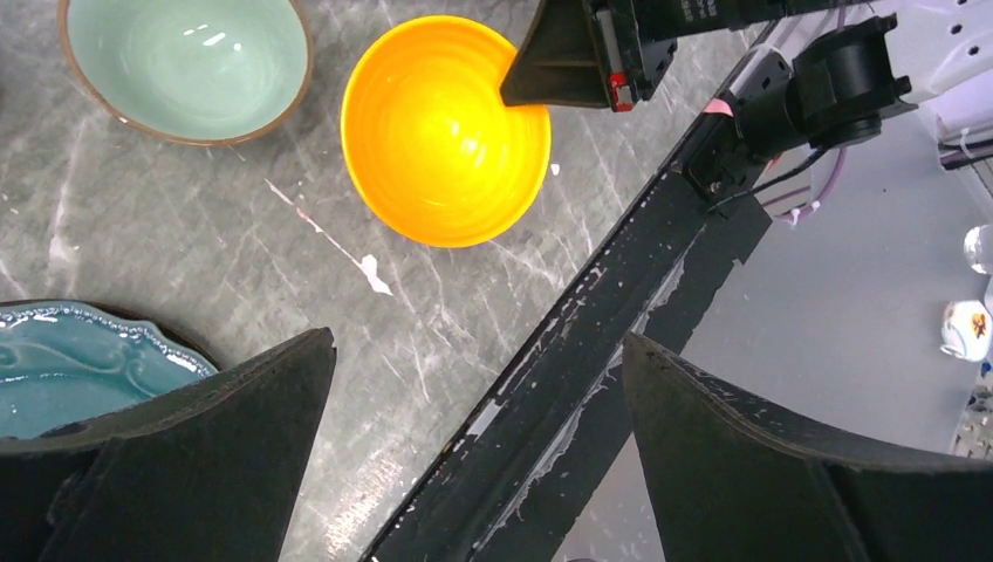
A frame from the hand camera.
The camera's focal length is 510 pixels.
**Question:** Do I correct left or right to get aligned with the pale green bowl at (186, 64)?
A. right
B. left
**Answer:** B

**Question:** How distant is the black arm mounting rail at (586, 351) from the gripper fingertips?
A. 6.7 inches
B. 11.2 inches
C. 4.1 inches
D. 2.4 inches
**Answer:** B

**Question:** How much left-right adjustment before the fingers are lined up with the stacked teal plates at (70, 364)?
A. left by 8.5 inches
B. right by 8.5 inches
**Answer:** A

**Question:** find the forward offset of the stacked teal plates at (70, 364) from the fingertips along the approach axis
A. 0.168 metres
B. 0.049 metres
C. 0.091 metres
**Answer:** B

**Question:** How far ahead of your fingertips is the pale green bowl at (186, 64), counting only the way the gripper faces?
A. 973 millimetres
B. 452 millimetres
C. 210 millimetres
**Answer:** C

